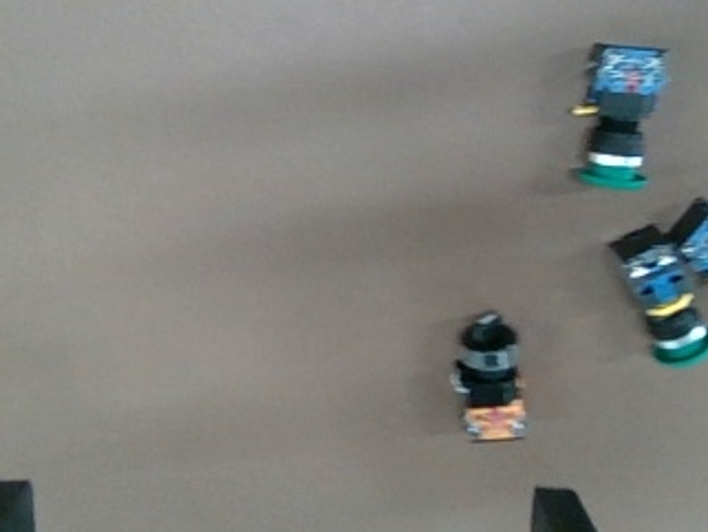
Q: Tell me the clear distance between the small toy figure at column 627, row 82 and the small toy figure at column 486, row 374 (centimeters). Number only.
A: 10
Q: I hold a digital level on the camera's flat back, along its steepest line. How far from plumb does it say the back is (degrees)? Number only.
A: 69
